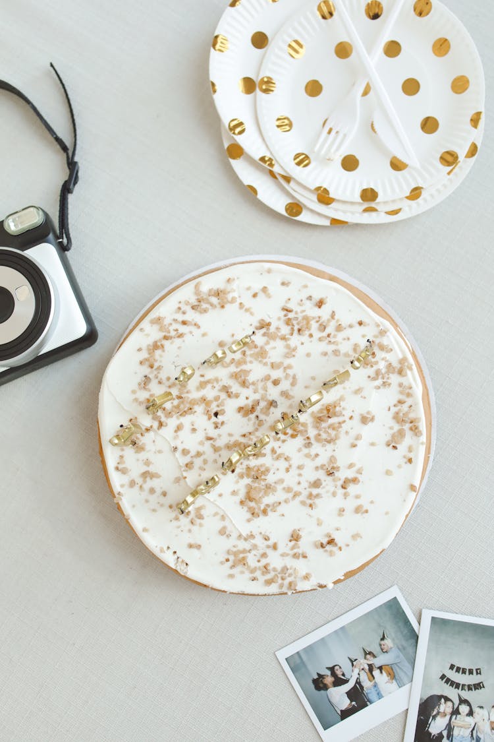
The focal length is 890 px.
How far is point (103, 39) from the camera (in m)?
0.724
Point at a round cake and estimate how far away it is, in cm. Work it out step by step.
Location: (264, 427)
Edge pixels: (255, 261), (276, 591)
Apparent span = sqrt((276 - 255)^2 + (591 - 261)^2) = 331 px
True span ≈ 24.4 cm
Distance = focal length * true span / apparent span = 890 * 24.4 / 331 = 65.6 cm
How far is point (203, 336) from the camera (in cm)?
66.0
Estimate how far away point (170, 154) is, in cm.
72.1
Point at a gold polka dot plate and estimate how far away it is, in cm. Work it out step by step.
Location: (385, 208)
Edge pixels: (303, 206), (468, 172)
Apparent span = sqrt((468 - 303)^2 + (206 - 172)^2) = 168 px
True span ≈ 13.1 cm
Distance = focal length * true span / apparent span = 890 * 13.1 / 168 = 69.4 cm
